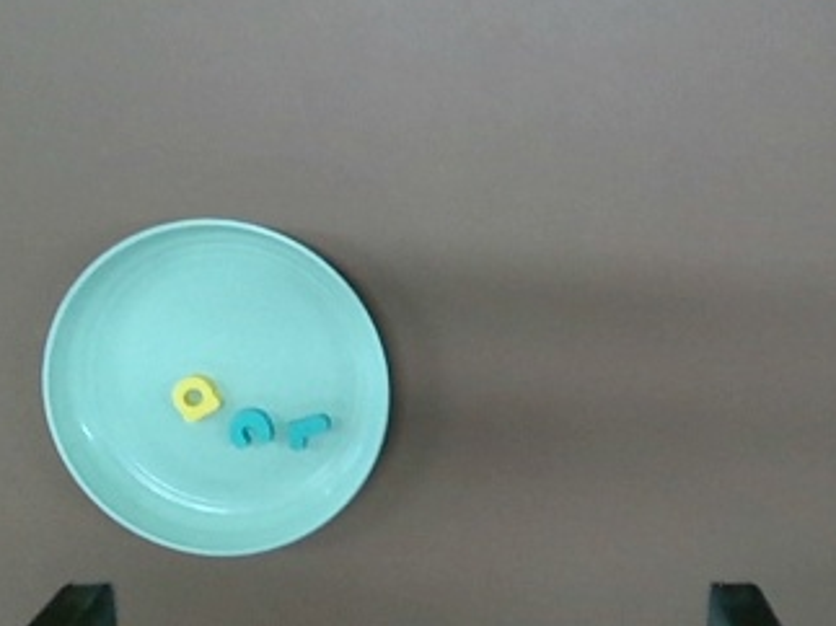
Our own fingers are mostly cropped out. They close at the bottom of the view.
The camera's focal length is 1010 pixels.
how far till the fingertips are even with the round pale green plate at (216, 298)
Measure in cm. about 41.9 cm
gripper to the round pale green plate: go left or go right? left
